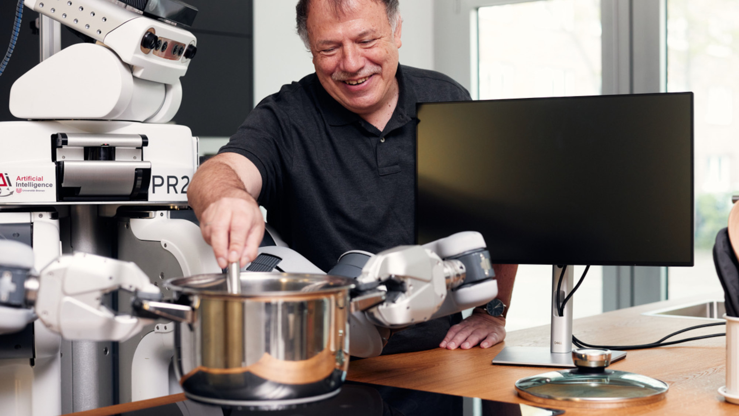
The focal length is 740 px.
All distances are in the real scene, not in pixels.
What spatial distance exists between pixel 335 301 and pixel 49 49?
1046 mm

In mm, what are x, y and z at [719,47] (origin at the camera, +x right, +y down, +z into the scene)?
(1488, -682, 3143)

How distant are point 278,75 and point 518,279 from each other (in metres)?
1.57

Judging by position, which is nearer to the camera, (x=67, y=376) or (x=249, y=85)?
(x=67, y=376)

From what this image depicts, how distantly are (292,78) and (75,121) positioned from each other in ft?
7.11

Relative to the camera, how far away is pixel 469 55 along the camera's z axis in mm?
3926

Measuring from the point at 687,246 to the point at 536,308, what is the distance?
268cm

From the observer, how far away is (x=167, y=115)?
1497 millimetres

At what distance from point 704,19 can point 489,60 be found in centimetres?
110

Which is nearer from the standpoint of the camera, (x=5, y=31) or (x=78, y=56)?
(x=78, y=56)

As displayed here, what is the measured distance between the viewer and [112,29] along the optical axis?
1326mm

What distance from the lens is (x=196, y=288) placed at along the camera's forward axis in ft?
2.25

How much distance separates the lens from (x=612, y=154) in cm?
115

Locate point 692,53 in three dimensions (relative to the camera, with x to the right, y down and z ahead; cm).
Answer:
(140, -67, 321)

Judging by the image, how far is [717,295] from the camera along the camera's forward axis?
7.98 feet

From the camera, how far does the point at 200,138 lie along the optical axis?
9.97ft

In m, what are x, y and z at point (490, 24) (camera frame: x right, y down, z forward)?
(0.63, -0.96, 3.88)

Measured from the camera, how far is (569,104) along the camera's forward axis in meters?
1.17

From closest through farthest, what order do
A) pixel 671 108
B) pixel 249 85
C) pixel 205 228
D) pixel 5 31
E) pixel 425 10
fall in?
pixel 205 228
pixel 671 108
pixel 5 31
pixel 249 85
pixel 425 10

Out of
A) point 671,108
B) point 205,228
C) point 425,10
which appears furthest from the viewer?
point 425,10

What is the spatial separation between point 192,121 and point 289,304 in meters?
2.47

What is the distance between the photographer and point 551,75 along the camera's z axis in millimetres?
3691

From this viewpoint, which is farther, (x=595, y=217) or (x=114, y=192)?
(x=114, y=192)
